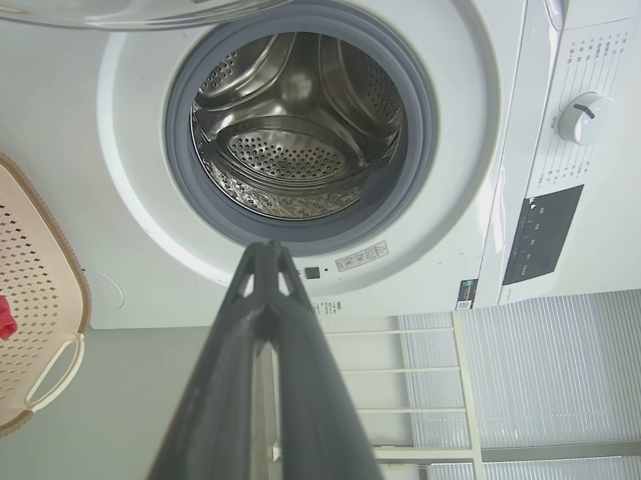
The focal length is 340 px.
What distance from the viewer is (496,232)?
51.4 cm

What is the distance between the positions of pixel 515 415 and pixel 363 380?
762 millimetres

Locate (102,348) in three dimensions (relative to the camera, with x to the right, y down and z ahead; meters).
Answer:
(-0.473, 0.240, 0.688)

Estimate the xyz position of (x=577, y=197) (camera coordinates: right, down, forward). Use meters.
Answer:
(0.349, -0.059, 0.507)

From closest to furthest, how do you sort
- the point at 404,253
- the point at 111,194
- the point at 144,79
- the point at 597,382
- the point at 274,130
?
the point at 144,79 → the point at 111,194 → the point at 404,253 → the point at 274,130 → the point at 597,382

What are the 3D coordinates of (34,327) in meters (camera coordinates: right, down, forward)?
(-0.417, 0.130, 0.443)

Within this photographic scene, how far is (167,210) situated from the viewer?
19.05 inches

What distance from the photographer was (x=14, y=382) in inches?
14.89

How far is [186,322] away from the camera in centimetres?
60.4

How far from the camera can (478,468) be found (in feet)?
5.654

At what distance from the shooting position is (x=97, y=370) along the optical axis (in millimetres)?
665

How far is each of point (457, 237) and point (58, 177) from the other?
0.570 meters

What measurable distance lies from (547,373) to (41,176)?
2.233 metres

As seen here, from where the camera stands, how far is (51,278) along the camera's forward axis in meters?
0.453

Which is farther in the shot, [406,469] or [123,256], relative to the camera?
[406,469]

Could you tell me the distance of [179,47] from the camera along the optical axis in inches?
14.37

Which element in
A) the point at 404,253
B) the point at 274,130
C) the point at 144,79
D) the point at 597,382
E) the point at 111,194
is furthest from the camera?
the point at 597,382

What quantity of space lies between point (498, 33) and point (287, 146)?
53.9 centimetres

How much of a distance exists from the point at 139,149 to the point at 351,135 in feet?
1.684

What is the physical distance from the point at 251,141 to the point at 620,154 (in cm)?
66.8

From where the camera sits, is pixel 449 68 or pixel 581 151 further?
pixel 581 151

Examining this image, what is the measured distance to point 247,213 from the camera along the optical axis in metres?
0.545

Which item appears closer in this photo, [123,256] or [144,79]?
[144,79]
